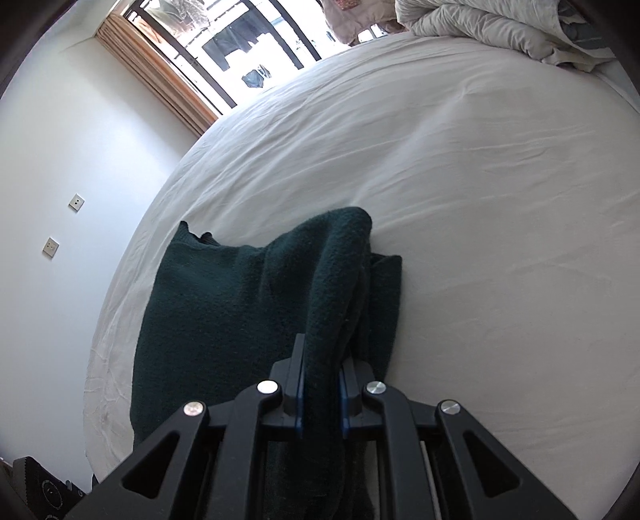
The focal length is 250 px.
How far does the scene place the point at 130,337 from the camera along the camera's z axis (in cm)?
34.5

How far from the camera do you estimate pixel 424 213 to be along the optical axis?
0.633 ft

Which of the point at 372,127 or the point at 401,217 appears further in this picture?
the point at 372,127

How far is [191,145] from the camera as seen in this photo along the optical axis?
1931mm

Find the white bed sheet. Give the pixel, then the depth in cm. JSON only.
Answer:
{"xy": [480, 200], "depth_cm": 17.3}

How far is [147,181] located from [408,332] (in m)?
2.09

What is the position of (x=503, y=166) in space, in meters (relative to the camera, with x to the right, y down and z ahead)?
(0.179, -0.111, 0.175)

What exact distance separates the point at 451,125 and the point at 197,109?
2.47 metres

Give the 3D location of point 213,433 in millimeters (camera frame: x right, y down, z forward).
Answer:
(-36, 51, 65)

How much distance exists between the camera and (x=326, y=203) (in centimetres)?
25.7

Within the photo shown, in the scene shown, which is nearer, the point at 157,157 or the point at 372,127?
the point at 372,127

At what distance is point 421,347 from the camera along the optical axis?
0.14 m

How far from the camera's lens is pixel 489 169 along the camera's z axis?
0.596 ft

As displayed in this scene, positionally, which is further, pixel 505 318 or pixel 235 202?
pixel 235 202

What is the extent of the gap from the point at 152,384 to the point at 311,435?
0.15 meters

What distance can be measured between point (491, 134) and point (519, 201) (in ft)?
0.38

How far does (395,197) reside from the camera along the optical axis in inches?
8.54

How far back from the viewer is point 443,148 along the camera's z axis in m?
0.22
